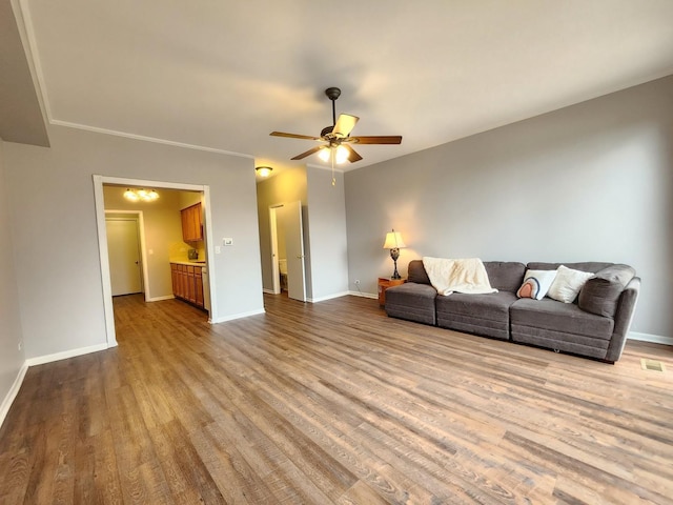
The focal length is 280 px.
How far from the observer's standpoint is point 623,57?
2486mm

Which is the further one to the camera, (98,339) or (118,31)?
(98,339)

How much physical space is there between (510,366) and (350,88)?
308 cm

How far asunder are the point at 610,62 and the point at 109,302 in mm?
5959

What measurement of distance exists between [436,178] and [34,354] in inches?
226

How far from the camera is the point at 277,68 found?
2391 millimetres

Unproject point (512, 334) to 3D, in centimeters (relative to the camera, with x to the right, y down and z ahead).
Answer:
(199, 92, 313)

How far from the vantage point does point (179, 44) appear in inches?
81.8

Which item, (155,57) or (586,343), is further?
(586,343)

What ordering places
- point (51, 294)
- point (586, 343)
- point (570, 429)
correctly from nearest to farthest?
1. point (570, 429)
2. point (586, 343)
3. point (51, 294)

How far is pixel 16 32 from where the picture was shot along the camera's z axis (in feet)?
5.02

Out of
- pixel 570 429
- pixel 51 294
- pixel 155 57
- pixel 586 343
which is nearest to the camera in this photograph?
pixel 570 429

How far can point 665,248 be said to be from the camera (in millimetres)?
2863

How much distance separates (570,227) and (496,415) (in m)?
2.72

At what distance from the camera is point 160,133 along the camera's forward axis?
12.0 feet

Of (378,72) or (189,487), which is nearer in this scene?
(189,487)

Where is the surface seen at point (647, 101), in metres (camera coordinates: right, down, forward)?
(3.22, -1.57, 2.88)

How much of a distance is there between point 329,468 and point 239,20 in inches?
112

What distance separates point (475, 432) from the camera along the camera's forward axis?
174 cm

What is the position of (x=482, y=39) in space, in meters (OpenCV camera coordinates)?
(1.13, -1.66, 2.16)

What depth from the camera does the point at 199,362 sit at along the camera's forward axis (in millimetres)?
2953

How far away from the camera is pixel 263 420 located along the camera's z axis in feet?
6.41

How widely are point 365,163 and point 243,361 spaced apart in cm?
422
